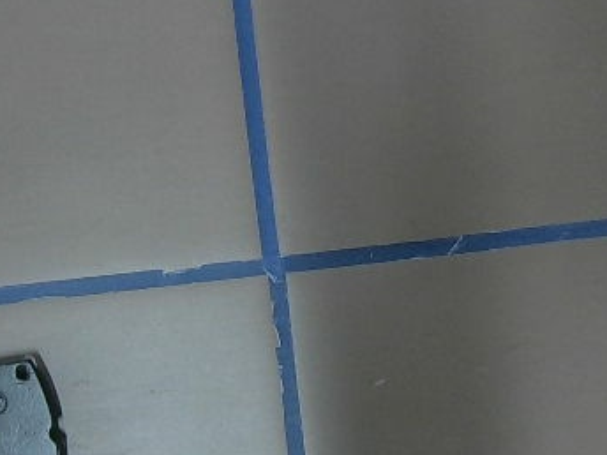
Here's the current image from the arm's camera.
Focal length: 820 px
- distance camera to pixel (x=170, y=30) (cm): 46
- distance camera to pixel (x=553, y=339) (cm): 46
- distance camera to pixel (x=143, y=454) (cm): 47
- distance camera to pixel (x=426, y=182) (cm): 46
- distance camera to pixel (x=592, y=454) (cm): 47
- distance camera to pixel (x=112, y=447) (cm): 47
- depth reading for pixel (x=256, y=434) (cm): 47
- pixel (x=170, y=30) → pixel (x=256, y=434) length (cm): 23
